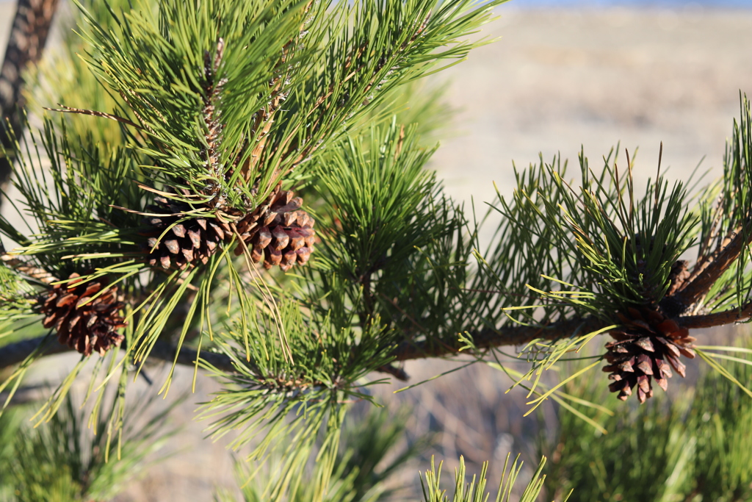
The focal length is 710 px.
For the spot at column 431, row 311 and the cluster of pine cone near column 253, row 229, which is farther from the camera?
My answer is the spot at column 431, row 311.
For the pine cone near column 645, row 352 and the spot at column 531, row 281, which is farther from the camera?
My answer is the spot at column 531, row 281.
For the spot at column 252, row 60 and the spot at column 60, row 315, which is farther from the camera?
My answer is the spot at column 60, row 315.
